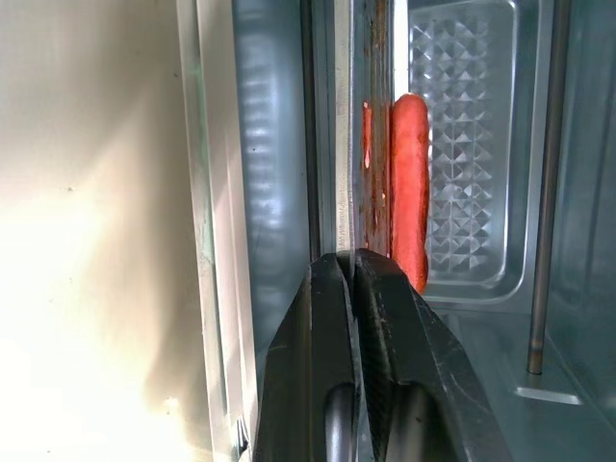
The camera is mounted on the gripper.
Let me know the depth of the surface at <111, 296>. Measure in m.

That's 0.154 m.

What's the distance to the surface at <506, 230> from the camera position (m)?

Maybe 0.264 m.

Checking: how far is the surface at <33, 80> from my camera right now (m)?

Its depth is about 0.131 m.

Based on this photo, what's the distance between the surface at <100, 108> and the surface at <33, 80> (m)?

roughly 0.022 m

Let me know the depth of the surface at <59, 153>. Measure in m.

It's roughly 0.138 m from the lens.

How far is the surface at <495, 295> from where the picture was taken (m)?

Somewhere near 0.278 m.

